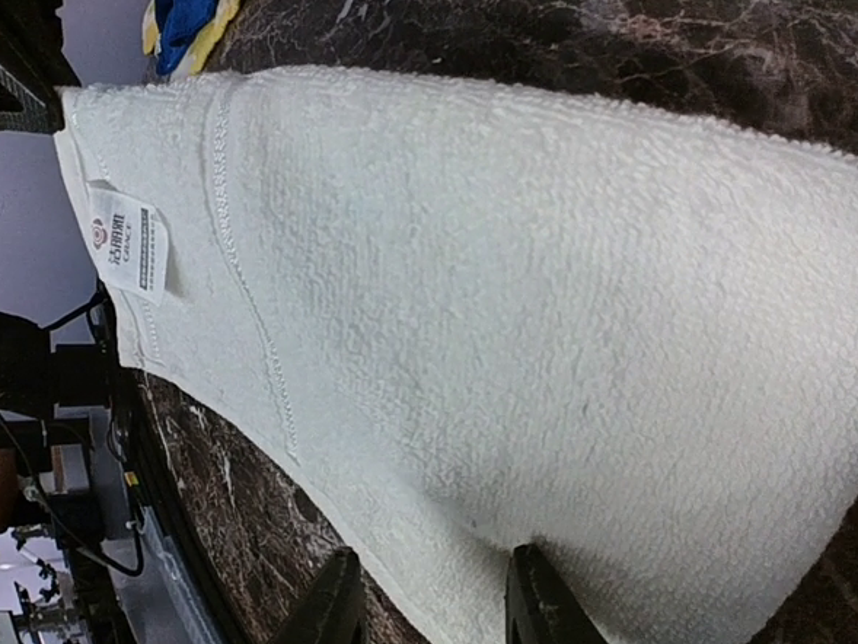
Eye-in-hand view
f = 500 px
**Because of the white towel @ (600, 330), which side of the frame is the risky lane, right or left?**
right

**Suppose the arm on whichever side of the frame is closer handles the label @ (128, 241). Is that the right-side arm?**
no

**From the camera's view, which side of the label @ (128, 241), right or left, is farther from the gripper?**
left

